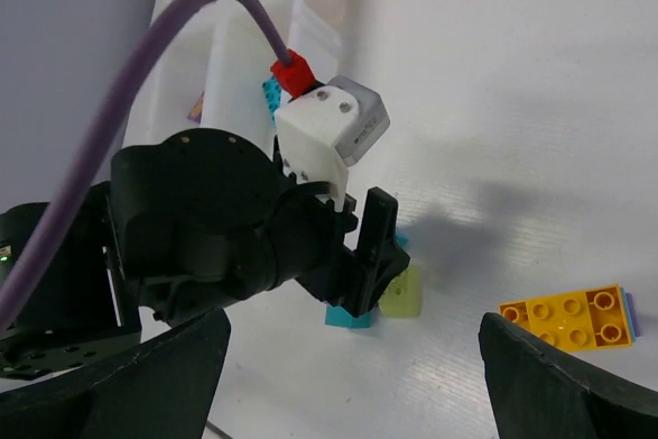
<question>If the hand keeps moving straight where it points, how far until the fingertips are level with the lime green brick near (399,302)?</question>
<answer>Approximately 5.8 inches.</answer>
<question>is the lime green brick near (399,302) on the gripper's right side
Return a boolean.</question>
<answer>True</answer>
